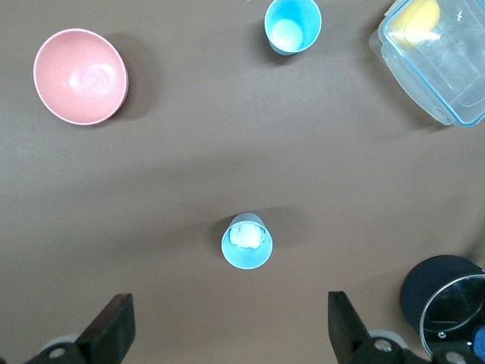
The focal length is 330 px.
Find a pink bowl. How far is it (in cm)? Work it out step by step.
Pixel: (79, 72)
Endpoints: (48, 108), (111, 45)
Apparent size = √((111 − 48)² + (108 − 45)²) = 89 px
Physical size ≈ 13.6 cm
Depth = focal length × physical size ÷ apparent size = 330 × 13.6 ÷ 89 = 50.4 cm
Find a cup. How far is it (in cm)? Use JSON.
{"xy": [292, 16], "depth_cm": 51.0}
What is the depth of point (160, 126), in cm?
54.3
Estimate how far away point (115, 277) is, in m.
0.588
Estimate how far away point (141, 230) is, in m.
0.573
